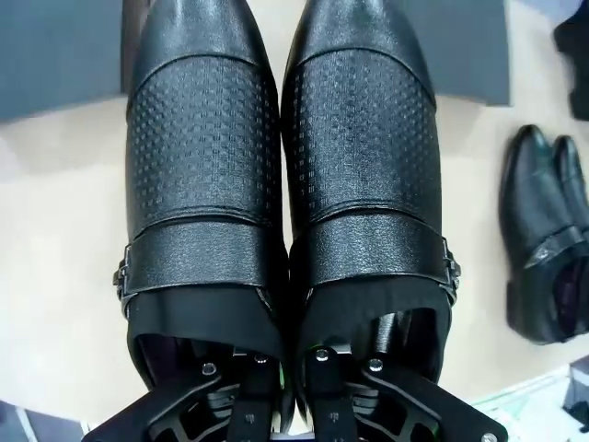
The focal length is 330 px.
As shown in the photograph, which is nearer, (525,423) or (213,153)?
(213,153)

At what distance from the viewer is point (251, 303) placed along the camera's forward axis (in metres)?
0.108

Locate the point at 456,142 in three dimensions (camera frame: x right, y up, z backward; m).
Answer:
(0.192, 0.099, -0.356)

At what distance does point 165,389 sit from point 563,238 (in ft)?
1.321

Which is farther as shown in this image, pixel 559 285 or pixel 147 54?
pixel 559 285

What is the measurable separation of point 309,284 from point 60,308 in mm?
354

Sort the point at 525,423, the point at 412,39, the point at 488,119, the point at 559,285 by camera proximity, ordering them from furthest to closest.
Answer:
the point at 525,423
the point at 488,119
the point at 559,285
the point at 412,39

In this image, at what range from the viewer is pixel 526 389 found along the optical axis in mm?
532

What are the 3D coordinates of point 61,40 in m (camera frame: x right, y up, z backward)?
(-0.223, 0.178, -0.227)

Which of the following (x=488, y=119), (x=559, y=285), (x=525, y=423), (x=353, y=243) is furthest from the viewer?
(x=525, y=423)

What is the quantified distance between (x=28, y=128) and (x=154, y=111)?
12.85 inches

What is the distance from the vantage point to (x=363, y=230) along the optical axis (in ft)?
0.366

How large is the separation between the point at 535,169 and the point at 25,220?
24.28 inches

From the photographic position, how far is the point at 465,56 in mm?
279

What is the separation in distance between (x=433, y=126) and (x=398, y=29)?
5.1 centimetres

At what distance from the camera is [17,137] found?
0.300 meters

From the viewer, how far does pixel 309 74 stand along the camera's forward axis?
0.129 meters

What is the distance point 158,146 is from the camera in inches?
4.76

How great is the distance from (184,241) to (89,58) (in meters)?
0.258

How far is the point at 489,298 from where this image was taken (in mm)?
368

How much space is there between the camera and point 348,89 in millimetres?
123

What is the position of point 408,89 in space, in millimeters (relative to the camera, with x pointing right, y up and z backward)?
(48, 58, -128)
